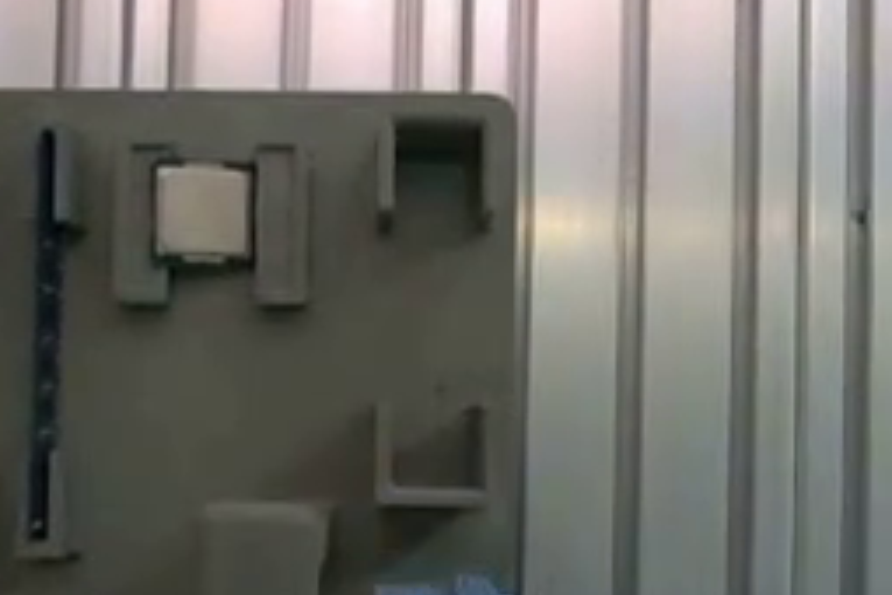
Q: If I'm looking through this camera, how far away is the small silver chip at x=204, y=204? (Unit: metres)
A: About 0.468 m.
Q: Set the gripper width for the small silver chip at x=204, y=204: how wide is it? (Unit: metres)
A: About 0.032 m.
